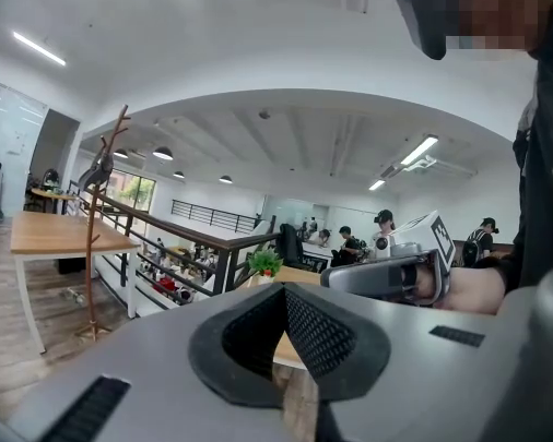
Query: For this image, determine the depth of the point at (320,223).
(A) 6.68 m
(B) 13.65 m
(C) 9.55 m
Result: (A)
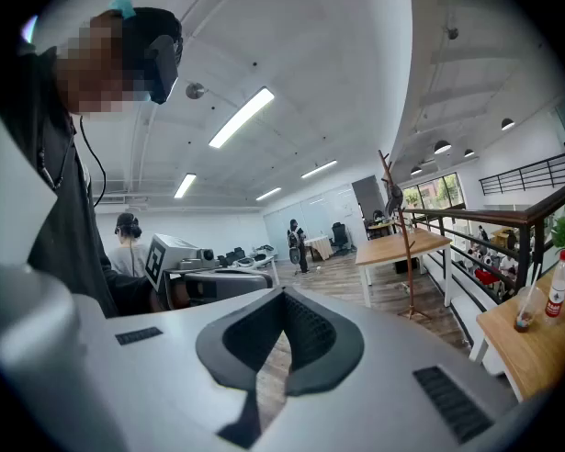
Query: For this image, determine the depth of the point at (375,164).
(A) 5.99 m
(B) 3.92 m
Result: (B)
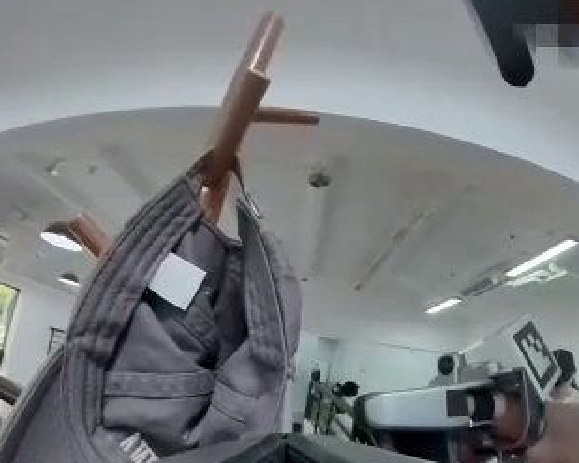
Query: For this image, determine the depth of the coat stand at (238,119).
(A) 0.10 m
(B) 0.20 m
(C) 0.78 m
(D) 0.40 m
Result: (B)
